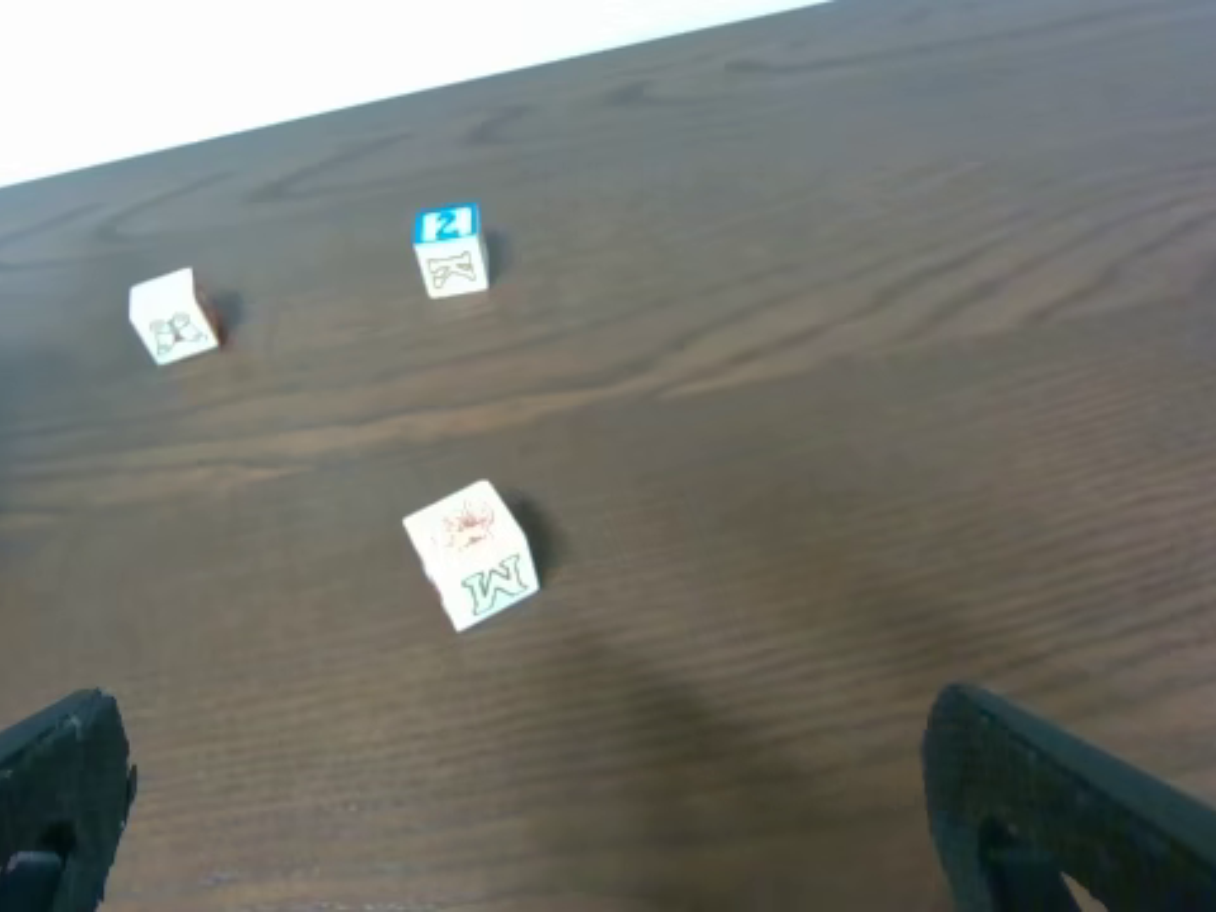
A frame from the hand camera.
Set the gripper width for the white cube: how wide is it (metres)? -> 0.032 meters
